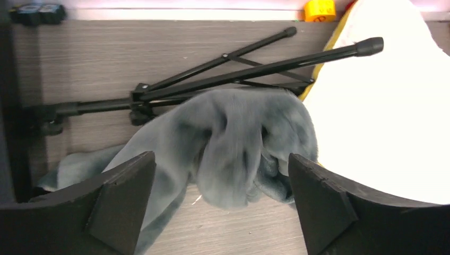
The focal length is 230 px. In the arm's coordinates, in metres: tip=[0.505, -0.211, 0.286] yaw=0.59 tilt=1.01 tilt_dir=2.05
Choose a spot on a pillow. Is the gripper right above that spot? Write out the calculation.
Pillow: pixel (377, 102)
Going straight down, the gripper lands at: (209, 157)
Error right in the picture ≈ 0.287 m
Error up in the picture ≈ 0.089 m
Picture right, in the arm's axes = (cos(yaw), sin(yaw)) = (cos(0.59), sin(0.59)) = (0.831, 0.556)
Picture up, in the arm's axes = (-sin(yaw), cos(yaw)) = (-0.556, 0.831)
Move = error right · picture right + error up · picture up = 0.287 · (0.831, 0.556) + 0.089 · (-0.556, 0.831) = (0.189, 0.234) m
Target = tip + move = (0.505, -0.211) + (0.189, 0.234) = (0.694, 0.023) m
Distance to move = √(0.189² + 0.234²) = 0.301 m
Lined up (within 0.02 m)? 0.301 ≥ 0.02, so no
